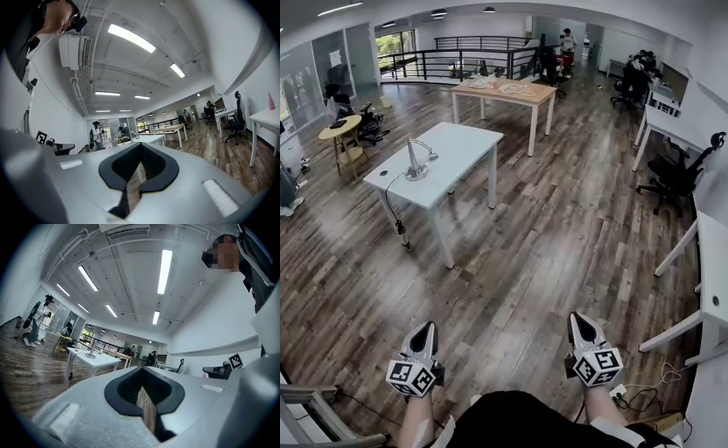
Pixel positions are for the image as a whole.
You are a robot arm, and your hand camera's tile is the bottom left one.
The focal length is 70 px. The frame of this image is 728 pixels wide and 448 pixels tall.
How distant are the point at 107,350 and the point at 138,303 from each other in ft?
8.99

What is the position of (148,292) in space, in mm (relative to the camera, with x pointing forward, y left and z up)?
(2513, -338, 1738)

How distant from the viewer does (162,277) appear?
125.2 centimetres

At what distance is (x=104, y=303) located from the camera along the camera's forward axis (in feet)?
14.40

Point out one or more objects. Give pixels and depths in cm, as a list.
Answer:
- lamp [91, 352]: 80.5 cm

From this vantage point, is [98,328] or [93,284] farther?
[98,328]

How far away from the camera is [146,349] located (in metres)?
6.11

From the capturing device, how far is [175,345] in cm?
340.6

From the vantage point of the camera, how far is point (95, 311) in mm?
5851

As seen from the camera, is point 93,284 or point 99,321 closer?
point 93,284

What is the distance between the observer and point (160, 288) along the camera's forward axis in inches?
61.94

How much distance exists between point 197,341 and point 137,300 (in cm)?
310.9

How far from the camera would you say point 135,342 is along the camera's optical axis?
5967 mm

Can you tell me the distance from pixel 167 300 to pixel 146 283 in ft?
3.61

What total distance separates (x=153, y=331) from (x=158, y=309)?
1921 mm

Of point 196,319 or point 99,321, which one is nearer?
point 196,319

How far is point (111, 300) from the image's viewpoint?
377.9 centimetres

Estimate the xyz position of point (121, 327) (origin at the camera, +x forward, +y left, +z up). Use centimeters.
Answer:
(520.8, 154.9, 56.4)
